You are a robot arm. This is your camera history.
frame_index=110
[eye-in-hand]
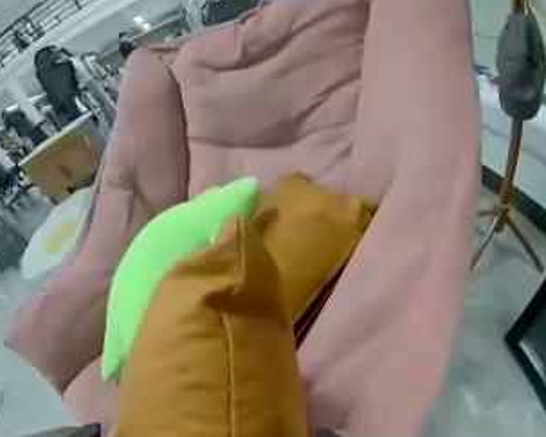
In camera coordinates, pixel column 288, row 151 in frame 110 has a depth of 488 millimetres.
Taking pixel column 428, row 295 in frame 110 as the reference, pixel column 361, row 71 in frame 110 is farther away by 189 millimetres.
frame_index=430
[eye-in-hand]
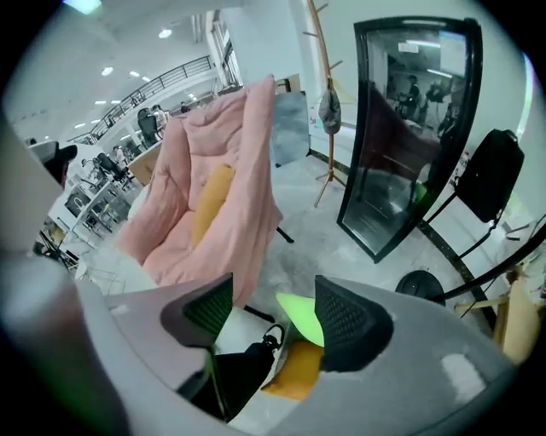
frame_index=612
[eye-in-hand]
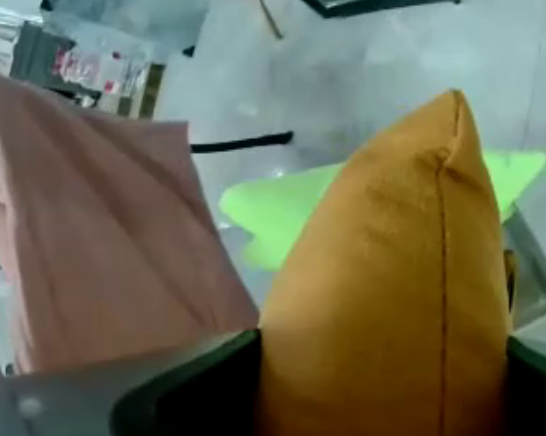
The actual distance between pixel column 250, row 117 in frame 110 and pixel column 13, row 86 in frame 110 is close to 5188 millimetres.
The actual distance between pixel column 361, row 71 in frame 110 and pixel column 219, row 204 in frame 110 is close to 285 millimetres.
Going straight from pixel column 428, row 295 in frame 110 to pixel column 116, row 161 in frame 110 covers 569 millimetres.
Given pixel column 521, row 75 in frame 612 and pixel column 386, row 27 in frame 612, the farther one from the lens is pixel column 386, row 27 in frame 612.
